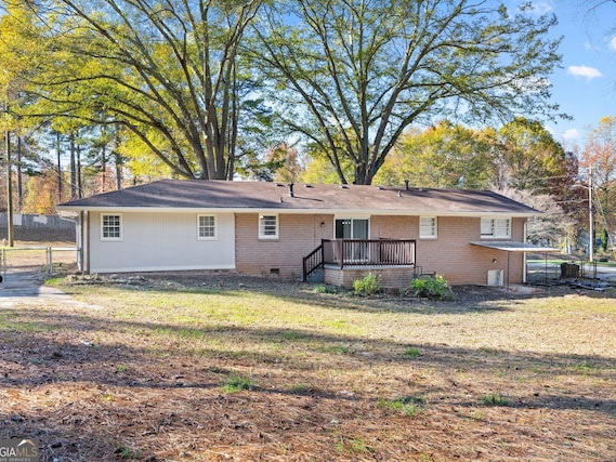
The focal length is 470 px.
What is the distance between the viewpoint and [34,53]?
726 inches

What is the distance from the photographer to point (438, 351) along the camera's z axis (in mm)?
6737

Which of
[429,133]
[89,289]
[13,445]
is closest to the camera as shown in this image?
[13,445]

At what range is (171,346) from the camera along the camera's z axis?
5.89 meters

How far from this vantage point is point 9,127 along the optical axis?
20543 millimetres

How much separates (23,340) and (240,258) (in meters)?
11.6

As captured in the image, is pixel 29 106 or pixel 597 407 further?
pixel 29 106

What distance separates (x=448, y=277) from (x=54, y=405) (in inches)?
683

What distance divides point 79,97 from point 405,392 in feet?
72.9

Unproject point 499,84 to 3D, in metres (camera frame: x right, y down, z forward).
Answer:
(9.84, -7.50, 23.85)

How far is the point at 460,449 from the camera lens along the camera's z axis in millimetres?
3078

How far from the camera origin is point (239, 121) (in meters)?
29.9

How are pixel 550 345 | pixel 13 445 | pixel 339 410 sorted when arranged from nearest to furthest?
pixel 13 445
pixel 339 410
pixel 550 345

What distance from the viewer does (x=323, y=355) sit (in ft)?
19.4

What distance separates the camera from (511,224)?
20114 millimetres

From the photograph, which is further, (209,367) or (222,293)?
(222,293)

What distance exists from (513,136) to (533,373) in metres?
37.7

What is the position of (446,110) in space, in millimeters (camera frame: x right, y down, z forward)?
(8049, -6977, 27020)

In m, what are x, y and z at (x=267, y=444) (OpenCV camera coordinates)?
(-0.26, 1.38, 3.04)

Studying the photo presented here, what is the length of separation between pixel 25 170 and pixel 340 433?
4293 centimetres

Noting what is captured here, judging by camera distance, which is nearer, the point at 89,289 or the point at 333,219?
the point at 89,289

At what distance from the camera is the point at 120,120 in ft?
79.6

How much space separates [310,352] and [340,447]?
10.1 feet
